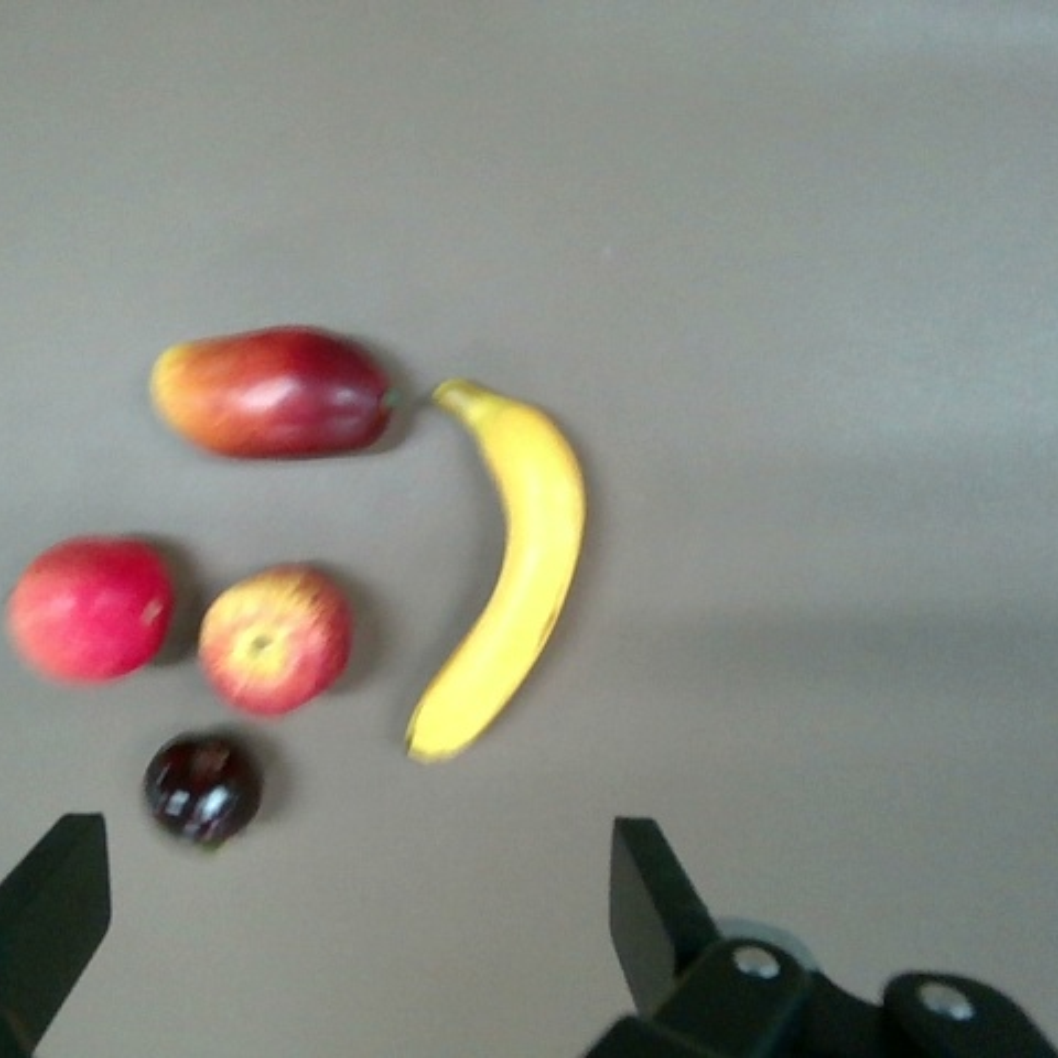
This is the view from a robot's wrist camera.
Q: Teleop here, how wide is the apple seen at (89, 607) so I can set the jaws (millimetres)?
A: ~79 mm.
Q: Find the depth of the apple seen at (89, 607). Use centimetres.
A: ~41.4 cm.
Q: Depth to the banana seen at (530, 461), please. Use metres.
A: ~0.401 m.
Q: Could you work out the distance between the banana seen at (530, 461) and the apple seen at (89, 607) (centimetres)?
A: ~22.3 cm.
